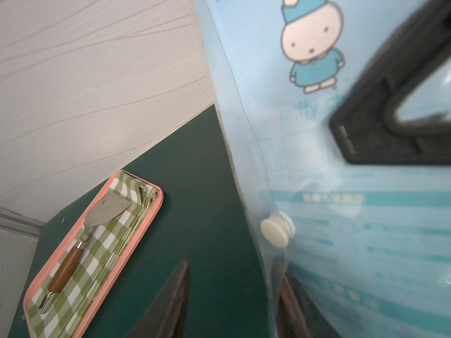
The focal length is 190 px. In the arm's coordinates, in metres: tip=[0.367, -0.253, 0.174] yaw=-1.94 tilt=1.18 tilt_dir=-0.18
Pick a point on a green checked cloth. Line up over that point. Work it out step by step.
Green checked cloth: pixel (54, 325)
Spot straight below the gripper: (291, 302)
Error right in the image: about -0.385 m
Error up in the image: about -0.017 m
Image right, in the arm's axes = (cos(yaw), sin(yaw)) = (cos(-1.94), sin(-1.94)) = (-0.361, -0.933)
Image up, in the arm's axes = (-sin(yaw), cos(yaw)) = (0.933, -0.361)
Move = error right * image right + error up * image up = -0.385 * (-0.361, -0.933) + (-0.017) * (0.933, -0.361) = (0.123, 0.365) m
Goal = tip + move = (0.367, -0.253) + (0.123, 0.365) = (0.490, 0.112) m
Length of the move = sqrt(0.123^2 + 0.365^2) = 0.385 m
Lined up before moving (within 0.02 m)? 0.385 >= 0.02, so no
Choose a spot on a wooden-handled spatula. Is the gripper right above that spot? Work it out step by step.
Wooden-handled spatula: pixel (112, 204)
Spot straight below the gripper: (291, 302)
Error right in the image: about -0.347 m
Error up in the image: about 0.178 m
Image right, in the arm's axes = (cos(yaw), sin(yaw)) = (cos(-1.94), sin(-1.94)) = (-0.361, -0.933)
Image up, in the arm's axes = (-sin(yaw), cos(yaw)) = (0.933, -0.361)
Move = error right * image right + error up * image up = -0.347 * (-0.361, -0.933) + 0.178 * (0.933, -0.361) = (0.291, 0.259) m
Goal = tip + move = (0.367, -0.253) + (0.291, 0.259) = (0.658, 0.006) m
Length of the move = sqrt(0.291^2 + 0.259^2) = 0.390 m
Lined up (within 0.02 m)? 0.390 >= 0.02, so no
